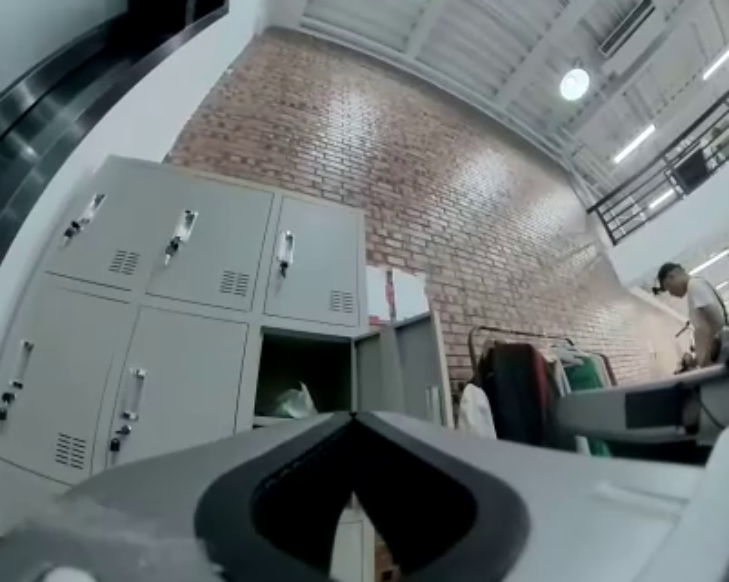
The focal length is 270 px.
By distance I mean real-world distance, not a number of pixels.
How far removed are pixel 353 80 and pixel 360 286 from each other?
255.7 centimetres

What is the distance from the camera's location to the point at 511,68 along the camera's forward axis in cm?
308.6

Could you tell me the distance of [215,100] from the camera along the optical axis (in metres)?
1.459

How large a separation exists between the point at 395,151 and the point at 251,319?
5.921 ft

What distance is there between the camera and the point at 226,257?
2.161 ft

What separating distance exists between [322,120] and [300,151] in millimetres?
461

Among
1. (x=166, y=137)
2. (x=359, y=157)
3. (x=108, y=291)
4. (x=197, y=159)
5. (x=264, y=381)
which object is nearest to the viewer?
(x=108, y=291)

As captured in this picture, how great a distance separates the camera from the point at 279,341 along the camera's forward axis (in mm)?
693

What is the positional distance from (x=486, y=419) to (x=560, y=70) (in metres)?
5.029

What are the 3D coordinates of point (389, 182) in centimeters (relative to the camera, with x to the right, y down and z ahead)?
(17.6, -71.3, 172.9)

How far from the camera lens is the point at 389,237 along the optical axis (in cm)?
150.5

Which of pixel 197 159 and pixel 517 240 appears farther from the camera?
pixel 517 240

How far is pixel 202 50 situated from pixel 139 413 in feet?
5.945

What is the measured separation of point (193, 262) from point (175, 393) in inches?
12.62

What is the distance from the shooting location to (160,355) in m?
0.499

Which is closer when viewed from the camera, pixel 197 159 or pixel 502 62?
pixel 197 159

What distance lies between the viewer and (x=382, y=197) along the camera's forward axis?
5.347 feet

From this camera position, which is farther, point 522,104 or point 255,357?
point 522,104

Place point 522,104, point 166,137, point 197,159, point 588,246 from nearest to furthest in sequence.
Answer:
point 166,137, point 197,159, point 588,246, point 522,104

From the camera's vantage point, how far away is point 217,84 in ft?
5.056

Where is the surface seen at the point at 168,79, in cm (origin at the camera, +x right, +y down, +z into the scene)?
(-86.7, -94.6, 84.0)

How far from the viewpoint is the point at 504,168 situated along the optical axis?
268.2 centimetres

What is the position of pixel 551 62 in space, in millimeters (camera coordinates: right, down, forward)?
(2896, -3306, 2913)
